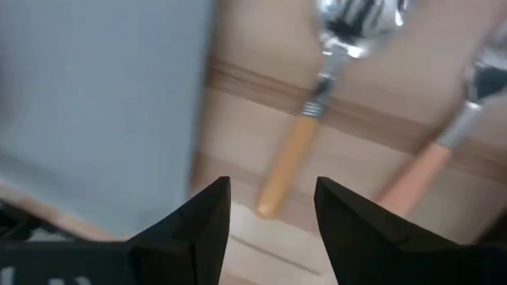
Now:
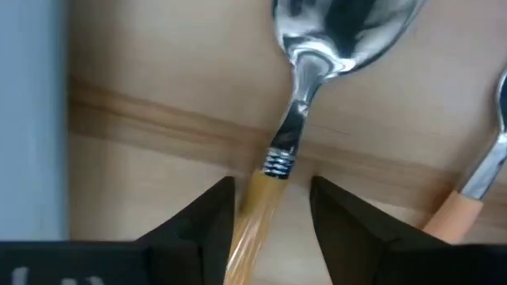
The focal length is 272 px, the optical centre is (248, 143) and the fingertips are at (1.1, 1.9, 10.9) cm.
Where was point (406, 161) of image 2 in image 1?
[401, 117]
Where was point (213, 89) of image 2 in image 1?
[279, 62]
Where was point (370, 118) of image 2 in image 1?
[378, 87]
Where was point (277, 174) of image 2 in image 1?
[313, 117]
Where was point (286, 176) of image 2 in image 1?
[319, 118]
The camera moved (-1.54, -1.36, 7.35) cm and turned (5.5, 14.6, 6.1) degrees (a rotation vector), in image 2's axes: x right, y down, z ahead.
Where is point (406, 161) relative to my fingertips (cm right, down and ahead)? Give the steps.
Match in image 1: (401, 117)
Lens distortion: small
Corrected for the turn = (401, 117) rotated by (-5.5, -14.6, -6.1) degrees = (317, 134)
Parallax in x = 317 − 406 = -89 px
Pixels from centre = 317 − 248 = 69 px
Depth = (focal length × move right − pixels from centre × move ahead) ÷ parallax = (272 × (-1.54) − 69 × 7.35) ÷ (-89) = (-418.88 − 507.15) ÷ (-89) = -926.03 ÷ (-89) = 10.4 cm
Right of the camera = (x − centre x) × depth ÷ focal length = (406 − 248) × 10.4 ÷ 272 = 6.0 cm
Down from the camera = (y − centre y) × depth ÷ focal length = (161 − 143) × 10.4 ÷ 272 = 0.7 cm
Offset = (right, down, depth) − fingertips = (6.0, 0.7, 10.4) − (1.1, 1.9, 10.9) = (4.9, -1.2, -0.5) cm
Would the fingertips close on that exact spot? no
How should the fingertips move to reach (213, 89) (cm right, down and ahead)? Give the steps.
Match in image 1: (279, 62)
Lens distortion: small, but the point shifts too little to triangulate reliably
Depth by eye ≈ 9.7 cm
Right of the camera = (x − centre x) × depth ÷ focal length = (213 − 248) × 9.7 ÷ 272 = -1.2 cm
Down from the camera = (y − centre y) × depth ÷ focal length = (89 − 143) × 9.7 ÷ 272 = -1.9 cm
Offset = (right, down, depth) − fingertips = (-1.2, -1.9, 9.7) − (1.1, 1.9, 10.9) = (-2.3, -3.8, -1.2) cm
Would the fingertips close on that exact spot? no
